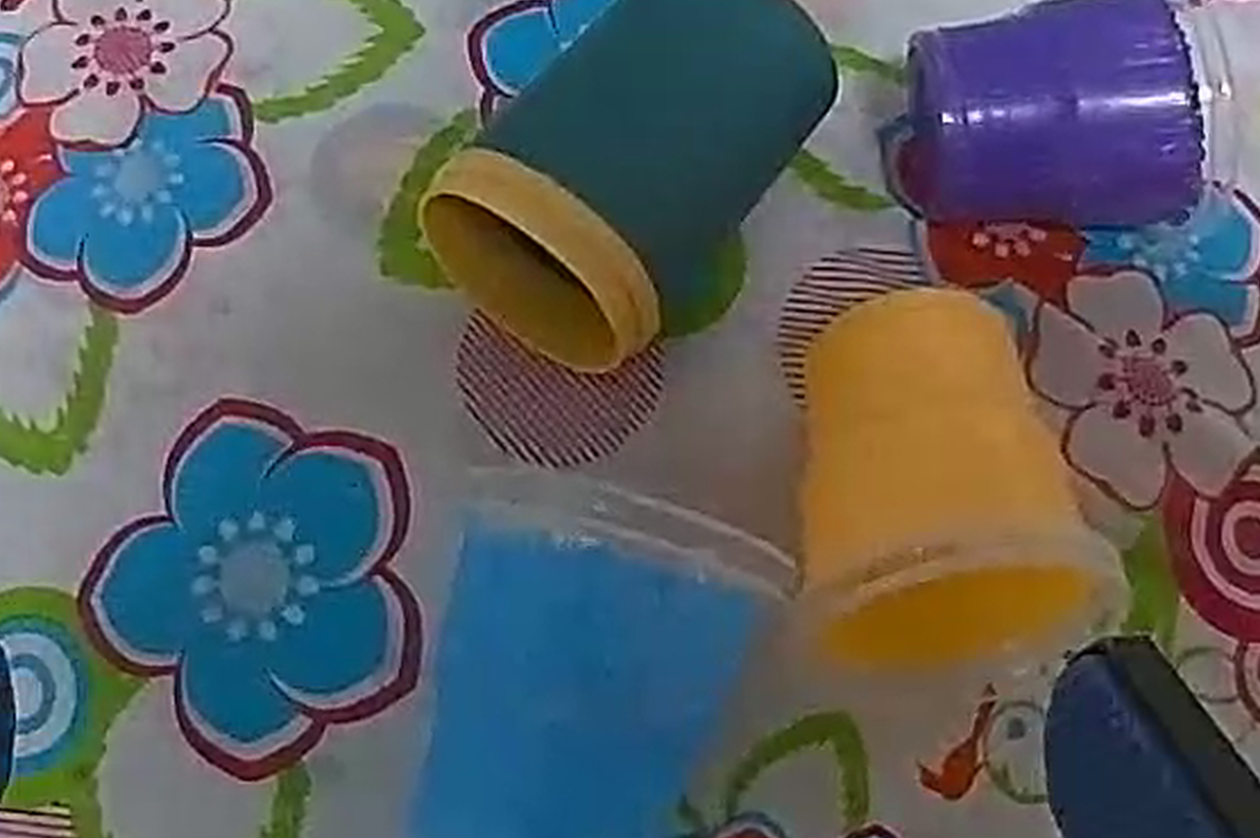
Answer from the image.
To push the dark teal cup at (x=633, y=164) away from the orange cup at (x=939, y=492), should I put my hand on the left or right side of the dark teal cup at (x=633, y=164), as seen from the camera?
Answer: Right.
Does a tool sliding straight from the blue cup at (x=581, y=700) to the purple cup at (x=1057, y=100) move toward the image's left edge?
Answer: No.
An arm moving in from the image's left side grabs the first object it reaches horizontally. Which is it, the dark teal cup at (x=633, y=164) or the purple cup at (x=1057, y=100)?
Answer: The dark teal cup.
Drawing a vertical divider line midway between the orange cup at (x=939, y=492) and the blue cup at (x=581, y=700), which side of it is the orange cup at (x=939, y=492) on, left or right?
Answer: Right.
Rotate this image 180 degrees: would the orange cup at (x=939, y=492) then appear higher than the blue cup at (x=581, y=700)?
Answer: No.
